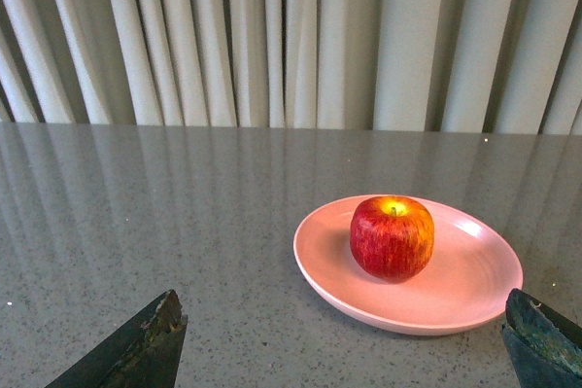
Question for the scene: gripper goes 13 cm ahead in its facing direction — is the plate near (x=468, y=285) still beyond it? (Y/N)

Y.

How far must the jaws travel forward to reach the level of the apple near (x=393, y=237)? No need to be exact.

Roughly 17 cm.

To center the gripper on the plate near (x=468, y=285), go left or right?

Right.

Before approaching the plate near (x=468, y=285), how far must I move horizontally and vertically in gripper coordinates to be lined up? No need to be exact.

13 cm to the right, then 15 cm down.

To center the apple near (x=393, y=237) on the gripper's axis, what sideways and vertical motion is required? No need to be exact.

6 cm to the right, then 10 cm down.

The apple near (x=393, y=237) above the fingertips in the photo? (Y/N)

Y.

